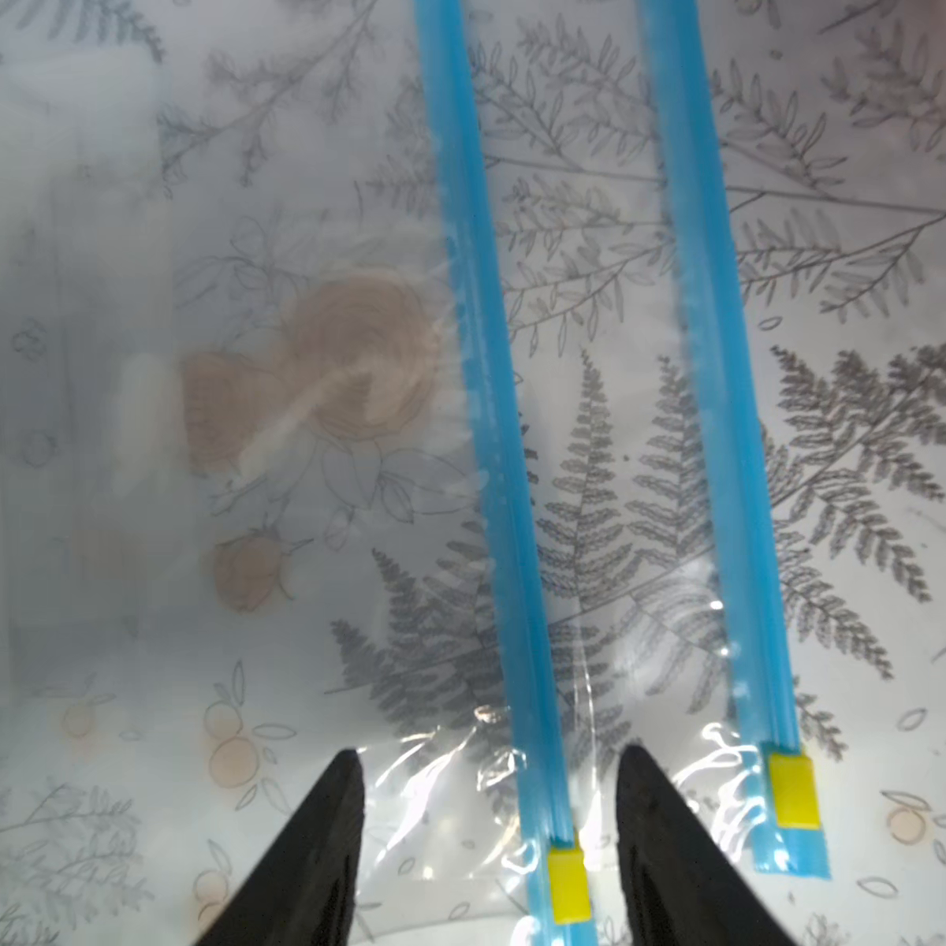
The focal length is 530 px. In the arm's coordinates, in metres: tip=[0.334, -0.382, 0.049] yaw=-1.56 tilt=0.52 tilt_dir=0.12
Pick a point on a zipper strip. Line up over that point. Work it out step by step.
Zipper strip: at (546, 822)
Going straight down, the gripper lands at: (491, 704)
Error right in the image: about 0.013 m
Error up in the image: about -0.024 m
Image right, in the arm's axes = (cos(yaw), sin(yaw)) = (cos(-1.56), sin(-1.56)) = (0.011, -1.000)
Image up, in the arm's axes = (-sin(yaw), cos(yaw)) = (1.000, 0.011)
Move = error right * image right + error up * image up = 0.013 * (0.011, -1.000) + (-0.024) * (1.000, 0.011) = (-0.024, -0.013) m
Target = tip + move = (0.334, -0.382) + (-0.024, -0.013) = (0.310, -0.395) m
Distance to move = sqrt((-0.024)^2 + (-0.013)^2) = 0.027 m
Lined up already (within 0.02 m)? 0.027 >= 0.02, so no
